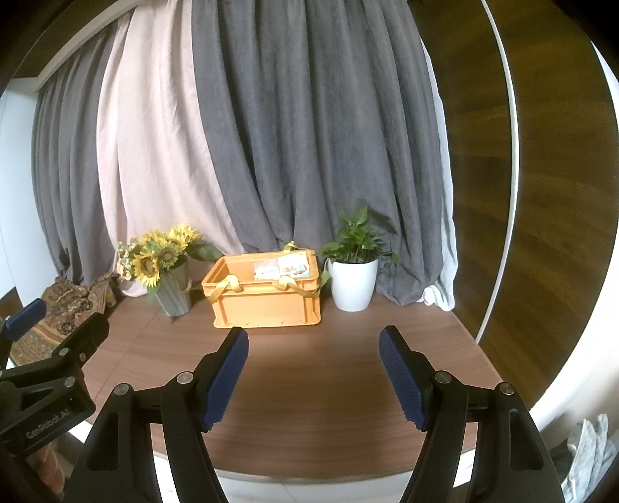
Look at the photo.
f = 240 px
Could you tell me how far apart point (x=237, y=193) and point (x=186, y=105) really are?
36.5 cm

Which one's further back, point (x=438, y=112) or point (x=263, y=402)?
point (x=438, y=112)

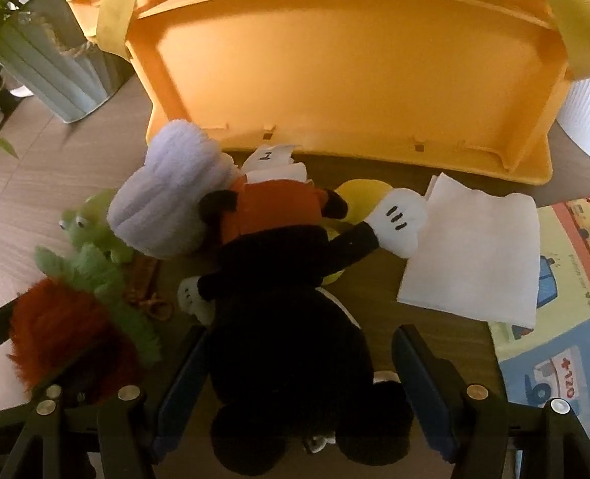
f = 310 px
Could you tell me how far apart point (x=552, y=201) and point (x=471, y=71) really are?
11.1 cm

